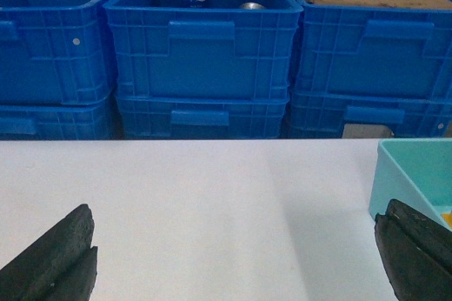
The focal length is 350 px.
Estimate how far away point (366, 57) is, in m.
0.611
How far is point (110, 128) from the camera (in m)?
0.648
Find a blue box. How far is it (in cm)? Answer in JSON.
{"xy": [216, 51], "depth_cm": 57.5}
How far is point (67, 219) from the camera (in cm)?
9.1
